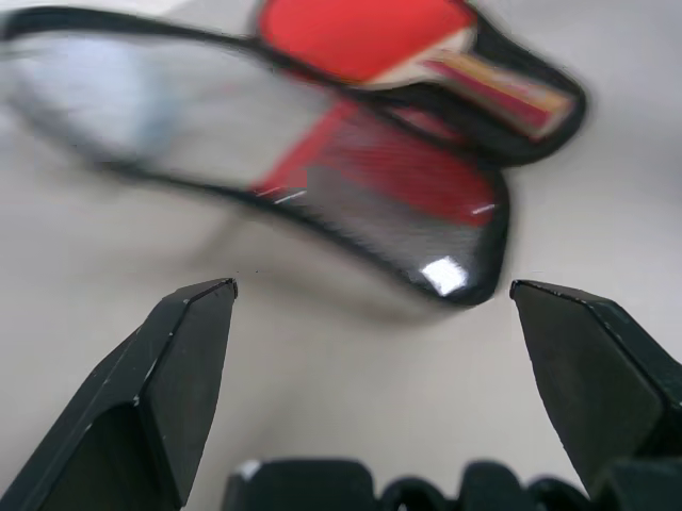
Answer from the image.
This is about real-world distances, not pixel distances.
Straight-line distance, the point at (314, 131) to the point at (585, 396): 184 mm.
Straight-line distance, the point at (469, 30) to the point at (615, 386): 325 mm.
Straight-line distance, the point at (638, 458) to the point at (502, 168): 208 mm.
